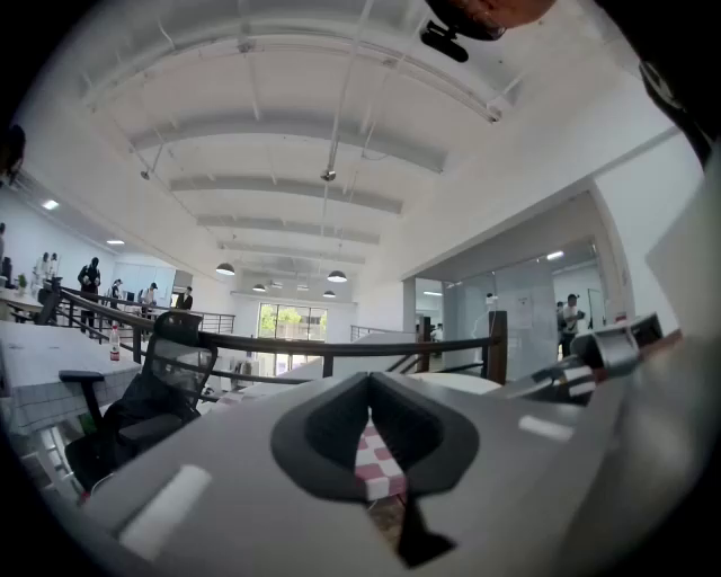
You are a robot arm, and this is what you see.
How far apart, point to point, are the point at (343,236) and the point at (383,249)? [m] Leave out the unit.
1.20
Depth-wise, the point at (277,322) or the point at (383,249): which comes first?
point at (383,249)
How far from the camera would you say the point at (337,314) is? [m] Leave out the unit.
5.98
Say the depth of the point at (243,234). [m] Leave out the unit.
4.37
